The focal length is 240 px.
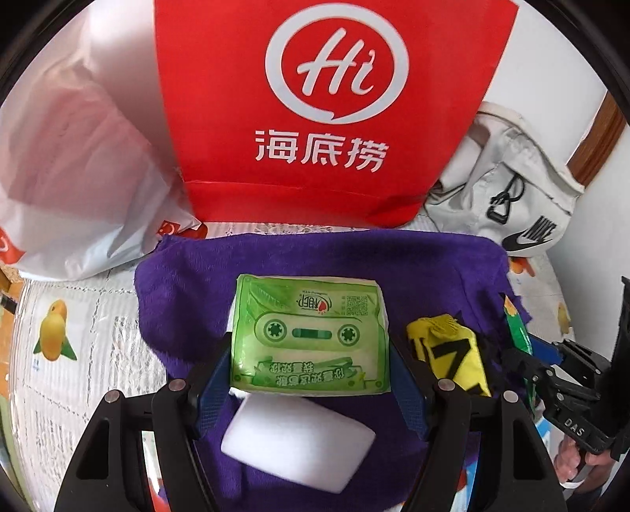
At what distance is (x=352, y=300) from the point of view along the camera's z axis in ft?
0.355

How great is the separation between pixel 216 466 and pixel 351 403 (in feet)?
0.354

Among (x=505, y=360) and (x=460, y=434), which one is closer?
(x=460, y=434)

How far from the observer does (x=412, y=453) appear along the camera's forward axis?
14.3 cm

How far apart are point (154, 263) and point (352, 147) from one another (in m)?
0.167

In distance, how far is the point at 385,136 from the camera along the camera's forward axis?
0.483 ft

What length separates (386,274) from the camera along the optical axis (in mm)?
218

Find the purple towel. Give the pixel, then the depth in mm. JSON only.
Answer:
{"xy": [188, 299], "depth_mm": 157}

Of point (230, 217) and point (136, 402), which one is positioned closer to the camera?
point (136, 402)

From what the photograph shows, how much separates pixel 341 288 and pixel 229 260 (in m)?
0.099

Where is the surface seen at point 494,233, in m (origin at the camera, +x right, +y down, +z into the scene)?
(0.224, -0.049, 0.231)

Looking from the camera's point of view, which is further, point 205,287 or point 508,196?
point 508,196

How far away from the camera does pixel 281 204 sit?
204 mm

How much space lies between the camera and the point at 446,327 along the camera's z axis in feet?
0.582

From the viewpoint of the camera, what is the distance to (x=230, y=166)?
16.7cm

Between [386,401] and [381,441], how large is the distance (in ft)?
0.110

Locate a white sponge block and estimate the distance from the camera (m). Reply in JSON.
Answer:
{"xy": [297, 443], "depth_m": 0.110}

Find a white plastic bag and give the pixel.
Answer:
(75,157)

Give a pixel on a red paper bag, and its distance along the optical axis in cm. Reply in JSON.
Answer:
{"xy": [315, 99], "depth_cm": 12.2}

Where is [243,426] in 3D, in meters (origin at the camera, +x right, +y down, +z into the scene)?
(-0.036, 0.082, 0.107)

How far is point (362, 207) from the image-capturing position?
0.689ft

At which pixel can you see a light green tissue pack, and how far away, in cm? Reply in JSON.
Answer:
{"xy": [309, 334], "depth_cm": 9.9}
